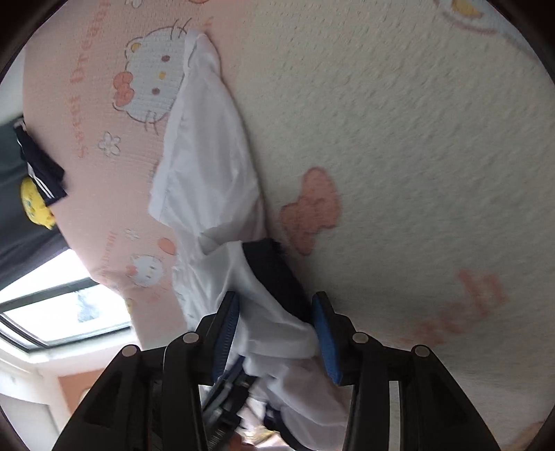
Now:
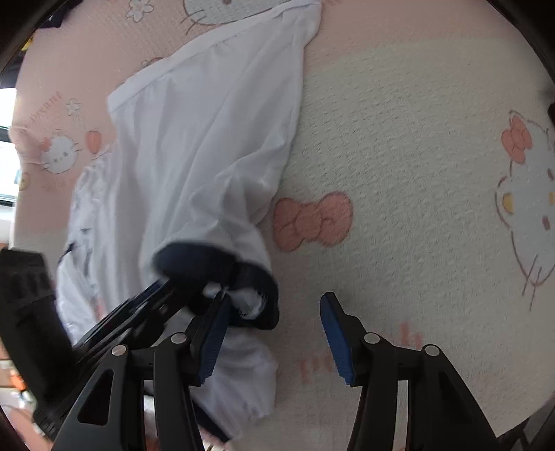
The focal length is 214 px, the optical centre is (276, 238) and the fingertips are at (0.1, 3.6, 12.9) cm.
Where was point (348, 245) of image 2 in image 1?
[347, 214]
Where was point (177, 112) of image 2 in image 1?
[196, 192]
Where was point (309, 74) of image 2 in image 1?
[236, 92]
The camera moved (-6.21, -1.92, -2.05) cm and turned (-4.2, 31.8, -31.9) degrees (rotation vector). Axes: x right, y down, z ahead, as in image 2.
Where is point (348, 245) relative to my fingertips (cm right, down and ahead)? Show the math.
In image 1: (347, 214)
Lens distortion: small
Corrected for the turn = (347, 214) rotated by (4.2, -31.8, 31.9) degrees = (237, 207)
Shift in x = 237 - 348 = -111 px
Pixels from centre = 237 - 276 = -39 px
Depth = (focal length * move right - pixels from centre * move ahead) / shift = (214 * (-6.21) - (-39) * (-2.05)) / (-111) = (-1328.94 - 79.95) / (-111) = -1408.89 / (-111) = 12.7 cm
Right of the camera = (x - centre x) * depth / focal length = (348 - 276) * 12.7 / 214 = 4.3 cm
Down from the camera = (y - centre y) * depth / focal length = (245 - 238) * 12.7 / 214 = 0.4 cm
Offset = (right, down, depth) - fingertips = (4.3, 0.4, 12.7) - (0.1, 3.6, 12.9) = (4.2, -3.2, -0.2) cm
Between the fingers? no
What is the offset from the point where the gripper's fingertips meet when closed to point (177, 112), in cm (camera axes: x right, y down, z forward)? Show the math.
In image 1: (196, 192)
Lens distortion: too large to triangulate
Depth by eye ≈ 20.5 cm
Right of the camera ≈ -12.0 cm
Down from the camera ≈ -15.3 cm
Offset = (right, down, depth) - fingertips = (-12.0, -15.3, 20.5) - (0.1, 3.6, 12.9) = (-12.1, -18.9, 7.6) cm
Between the fingers? no
